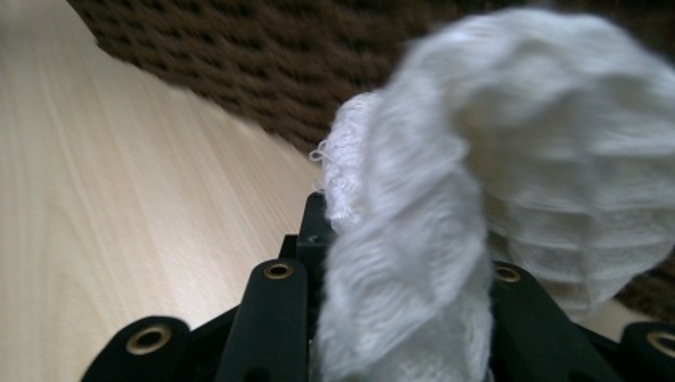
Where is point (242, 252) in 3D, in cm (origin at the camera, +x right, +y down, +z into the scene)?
(-4.0, 2.6, 14.5)

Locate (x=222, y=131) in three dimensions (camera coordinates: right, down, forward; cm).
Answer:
(-6.0, -3.1, 18.1)

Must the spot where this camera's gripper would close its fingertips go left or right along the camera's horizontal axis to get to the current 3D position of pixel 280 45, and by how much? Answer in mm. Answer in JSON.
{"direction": "left", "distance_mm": 28}

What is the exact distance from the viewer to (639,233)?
2.81 inches

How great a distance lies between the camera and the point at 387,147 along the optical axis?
2.63 inches

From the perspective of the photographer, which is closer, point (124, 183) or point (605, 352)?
point (605, 352)

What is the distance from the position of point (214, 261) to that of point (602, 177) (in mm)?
133

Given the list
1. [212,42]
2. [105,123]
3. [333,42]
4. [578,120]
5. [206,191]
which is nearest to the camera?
[578,120]

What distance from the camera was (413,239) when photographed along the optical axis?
6.0 centimetres

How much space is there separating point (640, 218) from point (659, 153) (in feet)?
0.050

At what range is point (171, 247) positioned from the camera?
0.149 metres

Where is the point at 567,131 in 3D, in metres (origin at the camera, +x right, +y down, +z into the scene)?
(0.042, -0.011, 0.062)

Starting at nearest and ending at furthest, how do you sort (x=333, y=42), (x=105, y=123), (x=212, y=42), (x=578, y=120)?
(x=578, y=120) < (x=333, y=42) < (x=212, y=42) < (x=105, y=123)

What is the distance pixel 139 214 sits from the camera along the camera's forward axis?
0.158m

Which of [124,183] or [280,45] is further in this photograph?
[124,183]

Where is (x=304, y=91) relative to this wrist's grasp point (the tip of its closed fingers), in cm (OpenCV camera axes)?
(-2.1, -4.3, 1.6)

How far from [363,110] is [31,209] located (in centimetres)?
17.6

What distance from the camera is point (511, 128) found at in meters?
0.063

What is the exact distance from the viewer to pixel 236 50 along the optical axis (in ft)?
0.440

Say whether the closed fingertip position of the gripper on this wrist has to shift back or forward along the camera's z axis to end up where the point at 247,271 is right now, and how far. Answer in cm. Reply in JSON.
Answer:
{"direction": "forward", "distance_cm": 2.9}

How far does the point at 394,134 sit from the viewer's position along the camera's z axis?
6.7 centimetres

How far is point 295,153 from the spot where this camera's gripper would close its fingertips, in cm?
6.9

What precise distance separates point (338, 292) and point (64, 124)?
20.7cm

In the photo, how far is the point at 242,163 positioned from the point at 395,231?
0.405 ft

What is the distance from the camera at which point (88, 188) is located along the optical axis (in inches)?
6.60

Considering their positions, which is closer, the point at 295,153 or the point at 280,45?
the point at 280,45

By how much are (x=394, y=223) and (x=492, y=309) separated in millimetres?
26
